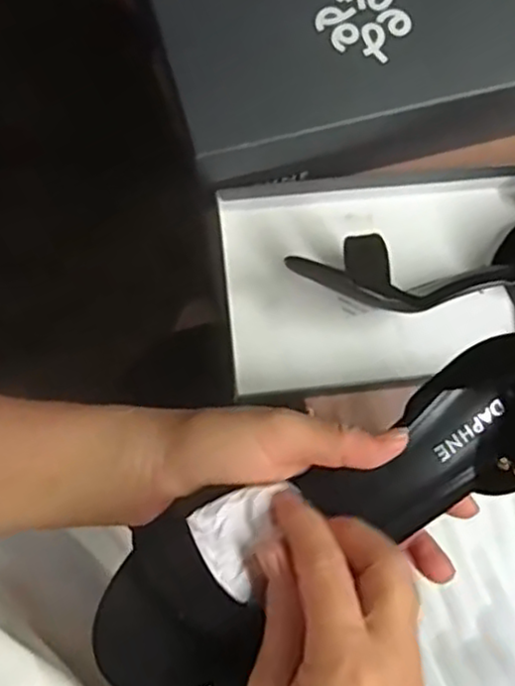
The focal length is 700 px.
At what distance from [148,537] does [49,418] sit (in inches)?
3.31

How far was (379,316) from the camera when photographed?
544 millimetres

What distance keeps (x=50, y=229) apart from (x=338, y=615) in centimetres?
115.9

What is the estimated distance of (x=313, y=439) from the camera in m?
0.314

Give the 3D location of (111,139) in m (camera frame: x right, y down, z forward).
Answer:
(-0.270, -0.378, 1.285)

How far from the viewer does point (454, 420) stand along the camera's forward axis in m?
0.326

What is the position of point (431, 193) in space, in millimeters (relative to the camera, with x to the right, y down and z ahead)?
(142, -122, 565)

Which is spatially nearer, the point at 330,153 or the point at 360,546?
the point at 360,546

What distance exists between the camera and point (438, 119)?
0.530m

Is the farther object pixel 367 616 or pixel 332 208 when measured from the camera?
pixel 332 208

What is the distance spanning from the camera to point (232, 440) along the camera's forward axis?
0.320 metres

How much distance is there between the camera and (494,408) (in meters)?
0.328

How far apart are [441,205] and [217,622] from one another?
38.9 centimetres

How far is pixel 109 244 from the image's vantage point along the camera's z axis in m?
1.307

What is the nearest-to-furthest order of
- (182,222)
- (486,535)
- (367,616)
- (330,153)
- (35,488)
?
1. (367,616)
2. (35,488)
3. (486,535)
4. (330,153)
5. (182,222)

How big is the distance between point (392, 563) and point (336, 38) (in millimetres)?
380

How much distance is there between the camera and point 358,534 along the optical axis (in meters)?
0.306

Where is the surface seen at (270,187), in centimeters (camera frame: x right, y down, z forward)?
(1.0, -12.1, 54.1)

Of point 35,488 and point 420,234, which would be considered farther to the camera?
point 420,234

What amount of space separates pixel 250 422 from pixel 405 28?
0.351 meters

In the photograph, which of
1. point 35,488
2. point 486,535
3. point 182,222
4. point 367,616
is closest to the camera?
point 367,616

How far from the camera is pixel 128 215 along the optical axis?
1302 mm

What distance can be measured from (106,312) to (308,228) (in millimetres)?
784
